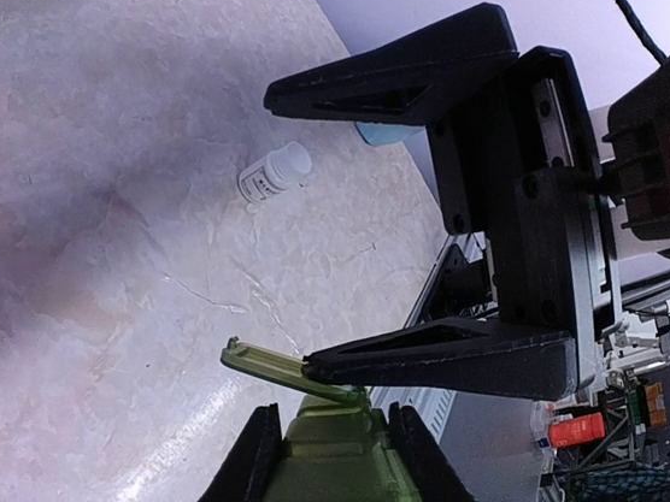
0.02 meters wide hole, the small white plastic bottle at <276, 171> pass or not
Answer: No.
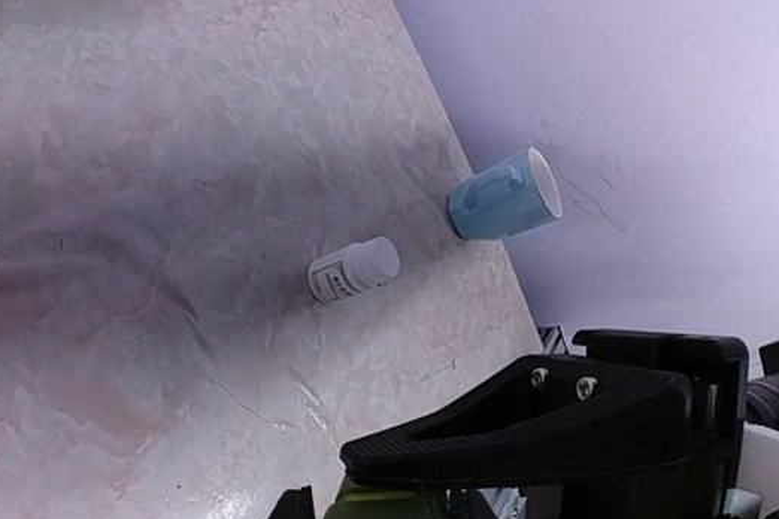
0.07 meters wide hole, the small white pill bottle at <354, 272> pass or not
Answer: Yes.
